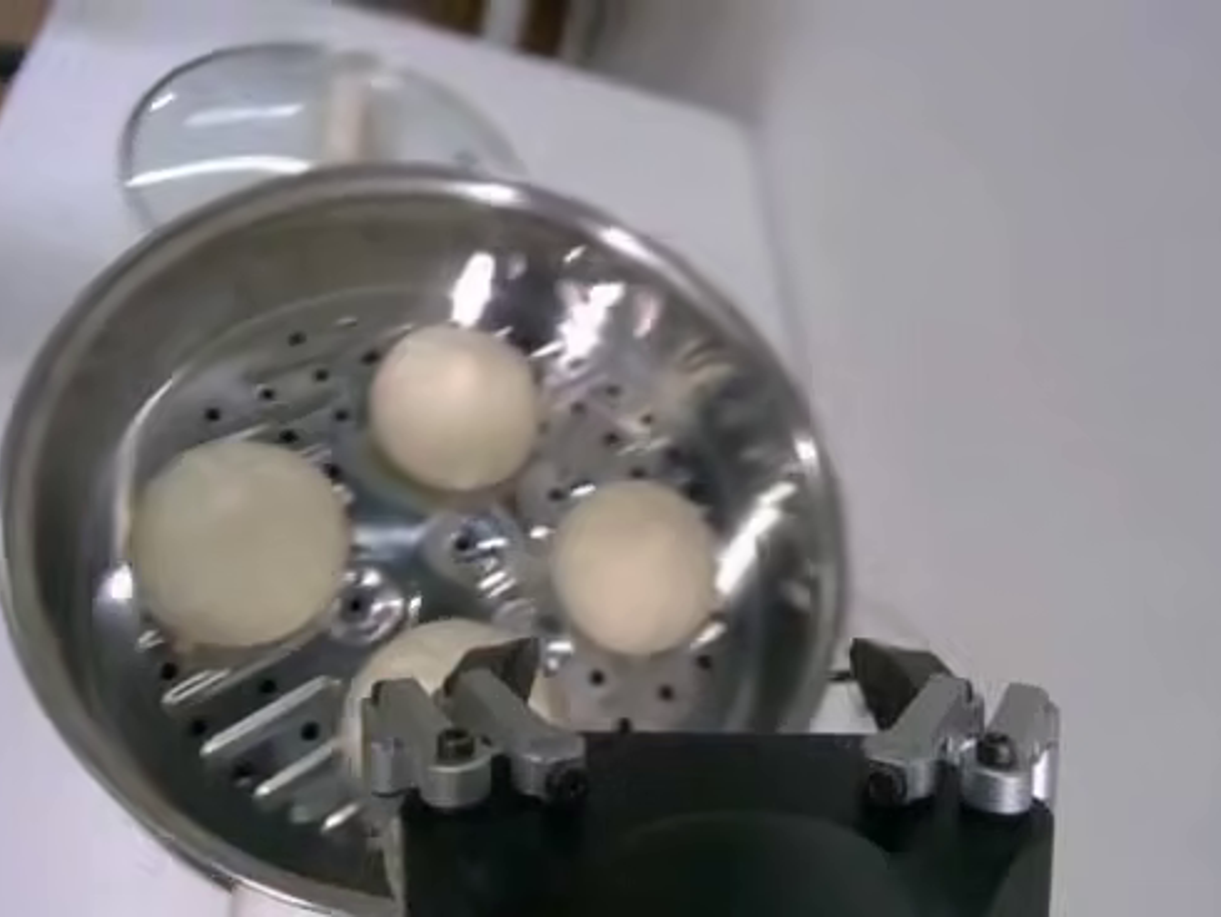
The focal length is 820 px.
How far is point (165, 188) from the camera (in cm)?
56.4
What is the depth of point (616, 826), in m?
0.142
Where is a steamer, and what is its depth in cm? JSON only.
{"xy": [56, 424], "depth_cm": 26.8}
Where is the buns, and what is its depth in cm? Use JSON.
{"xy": [452, 402], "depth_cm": 34.7}
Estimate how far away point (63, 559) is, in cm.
27.3
